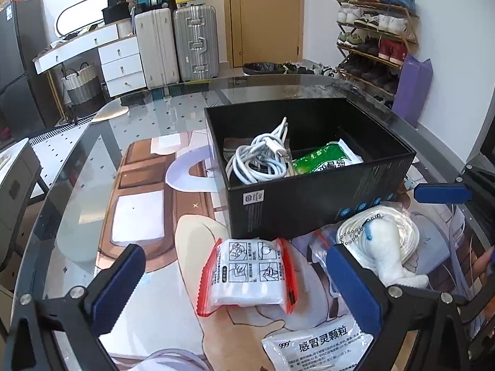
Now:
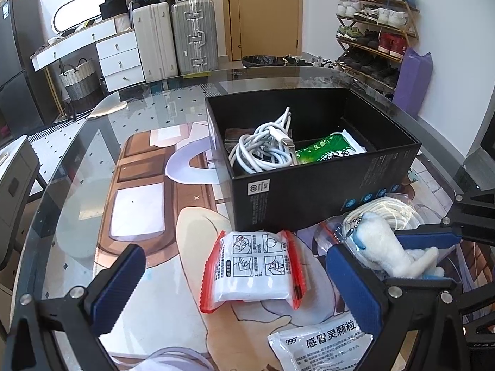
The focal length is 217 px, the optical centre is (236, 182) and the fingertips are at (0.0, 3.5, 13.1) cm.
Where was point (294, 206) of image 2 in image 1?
[289, 215]
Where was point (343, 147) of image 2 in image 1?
[338, 156]
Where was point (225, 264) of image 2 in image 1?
[221, 270]
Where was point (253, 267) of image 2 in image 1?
[248, 273]
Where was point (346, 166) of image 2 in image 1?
[341, 176]
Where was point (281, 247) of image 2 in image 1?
[275, 254]
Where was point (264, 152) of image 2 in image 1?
[261, 161]
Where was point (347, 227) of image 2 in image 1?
[341, 235]
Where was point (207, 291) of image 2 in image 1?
[204, 296]
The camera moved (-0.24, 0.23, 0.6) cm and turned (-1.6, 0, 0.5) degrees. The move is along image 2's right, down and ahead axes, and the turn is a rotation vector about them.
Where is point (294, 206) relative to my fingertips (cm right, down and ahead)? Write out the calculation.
Match in image 1: (289, 215)
Lens distortion: small
Without the rotation = (289, 215) rotated by (1.6, 0, -0.5) degrees = (289, 208)
Parallax in x = 289 - 294 = -5 px, too small to triangulate
Depth ~ 14.6 cm
Right of the camera = (x - centre x) * depth / focal length = (294 - 236) * 14.6 / 217 = 3.9 cm
Down from the camera = (y - centre y) * depth / focal length = (206 - 182) * 14.6 / 217 = 1.6 cm
Offset = (right, down, depth) - fingertips = (3.9, 1.6, 14.6) - (0.0, 3.5, 13.1) = (3.9, -1.9, 1.5) cm
Would the fingertips close on that exact spot? no
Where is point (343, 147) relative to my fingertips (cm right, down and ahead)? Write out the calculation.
Match in image 1: (338, 156)
Lens distortion: too large to triangulate
Depth ~ 20.4 cm
Right of the camera ~ 11.1 cm
Down from the camera ~ -3.7 cm
Offset = (right, down, depth) - fingertips = (11.1, -3.7, 20.4) - (0.0, 3.5, 13.1) = (11.1, -7.2, 7.3) cm
Would the fingertips close on that exact spot? no
